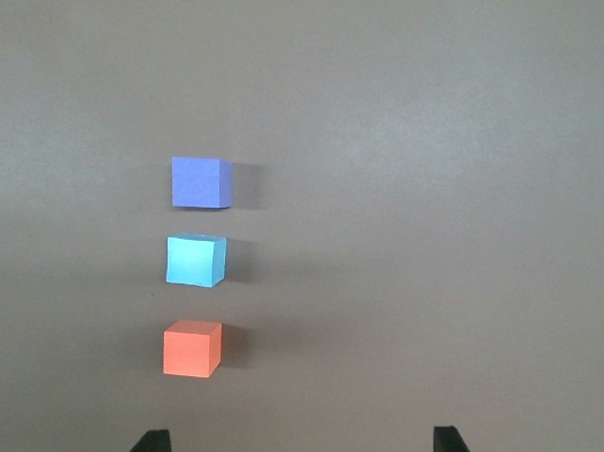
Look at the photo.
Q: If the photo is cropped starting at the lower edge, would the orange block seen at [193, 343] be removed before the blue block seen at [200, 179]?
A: yes
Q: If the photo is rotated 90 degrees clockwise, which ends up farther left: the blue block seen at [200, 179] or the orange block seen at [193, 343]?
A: the orange block
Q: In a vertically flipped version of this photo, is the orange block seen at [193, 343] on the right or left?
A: left
